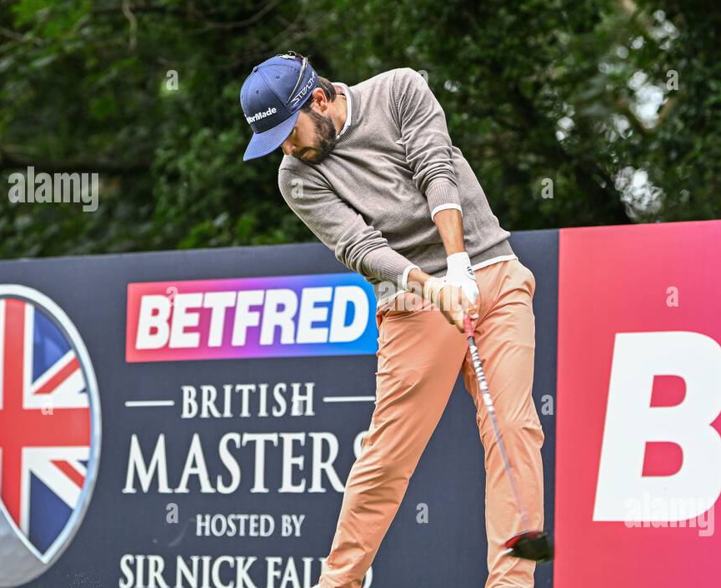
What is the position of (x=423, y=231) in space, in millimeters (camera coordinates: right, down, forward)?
(222, -220, 10588)

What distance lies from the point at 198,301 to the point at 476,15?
855 cm

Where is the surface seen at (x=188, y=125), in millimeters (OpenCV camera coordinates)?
(-1541, -1515, 26844)

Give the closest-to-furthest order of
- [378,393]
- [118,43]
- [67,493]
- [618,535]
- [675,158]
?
[378,393]
[618,535]
[67,493]
[675,158]
[118,43]

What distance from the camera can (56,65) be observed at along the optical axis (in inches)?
1198

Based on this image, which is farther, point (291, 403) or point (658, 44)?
point (658, 44)

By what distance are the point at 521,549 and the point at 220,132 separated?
16591 millimetres

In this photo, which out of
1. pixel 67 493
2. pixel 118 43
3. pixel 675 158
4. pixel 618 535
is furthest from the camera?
pixel 118 43

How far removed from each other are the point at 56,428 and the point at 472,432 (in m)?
2.66

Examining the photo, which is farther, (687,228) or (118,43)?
(118,43)

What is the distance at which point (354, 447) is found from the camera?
1475cm

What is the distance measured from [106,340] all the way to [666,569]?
4.02 metres

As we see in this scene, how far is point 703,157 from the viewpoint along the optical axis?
21438 mm

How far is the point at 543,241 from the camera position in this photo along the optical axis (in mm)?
14310

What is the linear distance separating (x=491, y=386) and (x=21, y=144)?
2169 cm

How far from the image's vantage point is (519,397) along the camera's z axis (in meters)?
10.2

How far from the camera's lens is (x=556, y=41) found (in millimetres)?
24207

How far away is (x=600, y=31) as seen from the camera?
2748 cm

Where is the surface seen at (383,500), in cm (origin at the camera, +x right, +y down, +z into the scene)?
(8, 73, 1044)

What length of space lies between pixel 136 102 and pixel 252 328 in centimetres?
1566

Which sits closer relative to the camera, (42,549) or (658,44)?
(42,549)

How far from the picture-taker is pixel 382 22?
2402 centimetres

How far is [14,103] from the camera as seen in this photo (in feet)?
94.7
